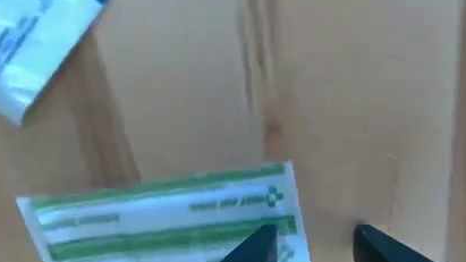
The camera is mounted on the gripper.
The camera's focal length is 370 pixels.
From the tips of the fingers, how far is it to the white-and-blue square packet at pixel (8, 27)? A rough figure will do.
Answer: 10 cm away.
